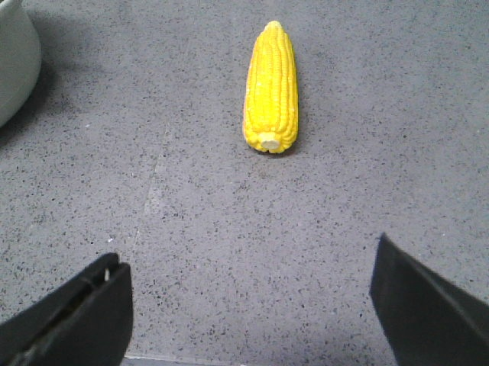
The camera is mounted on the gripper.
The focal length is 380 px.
What's the left-right and up-down distance between where the gripper is pointing and the corn seen at 271,88? In mm, please. Use signs: + is right and down.
22, -23
how far do the fingers have to go forward to get to the corn seen at 271,88
In mm, please.
258
